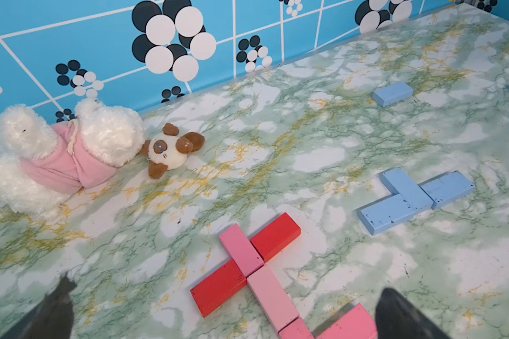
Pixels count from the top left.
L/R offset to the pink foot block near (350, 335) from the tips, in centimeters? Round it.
13 cm to the right to line up with the pink foot block near (350, 335).
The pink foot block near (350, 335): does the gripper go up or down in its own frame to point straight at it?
In the tool frame, the vertical direction toward the pink foot block near (350, 335) is down.
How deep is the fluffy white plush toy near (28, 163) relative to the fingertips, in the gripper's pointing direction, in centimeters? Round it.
Approx. 28 cm.
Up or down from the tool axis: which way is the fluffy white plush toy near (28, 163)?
In the gripper frame, pointing straight at the fluffy white plush toy near (28, 163) requires the gripper to move down.
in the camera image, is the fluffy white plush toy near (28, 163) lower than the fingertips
No.
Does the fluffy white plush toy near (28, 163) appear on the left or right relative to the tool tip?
left
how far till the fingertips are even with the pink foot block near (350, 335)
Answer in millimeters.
Looks like 129 mm.
